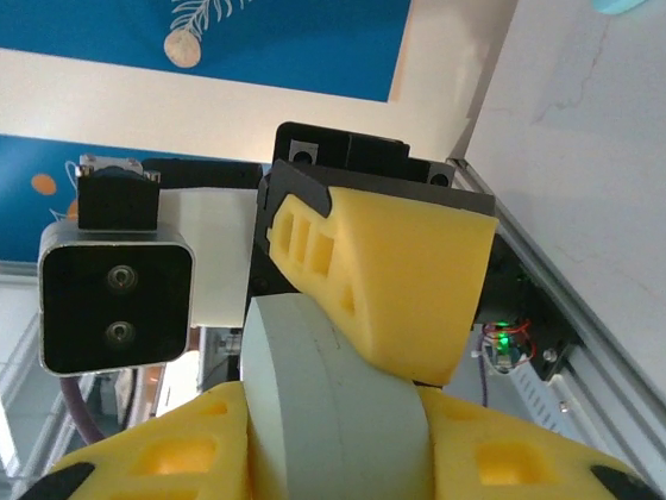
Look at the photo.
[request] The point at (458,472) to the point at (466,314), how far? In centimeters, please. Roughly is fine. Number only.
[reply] 3
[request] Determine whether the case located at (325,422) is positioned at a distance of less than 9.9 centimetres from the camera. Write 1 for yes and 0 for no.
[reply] 1
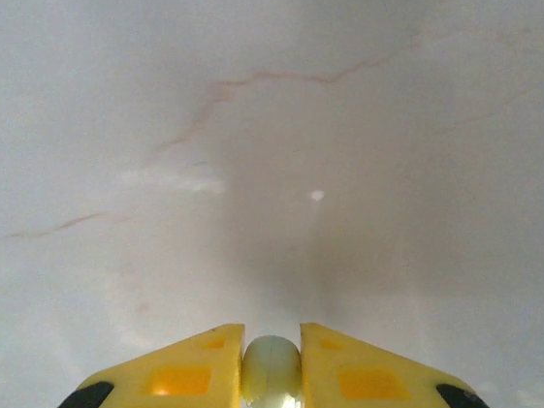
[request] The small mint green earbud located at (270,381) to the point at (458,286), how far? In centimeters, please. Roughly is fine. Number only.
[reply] 5
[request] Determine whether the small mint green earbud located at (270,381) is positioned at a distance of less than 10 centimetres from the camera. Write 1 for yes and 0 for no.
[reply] 1
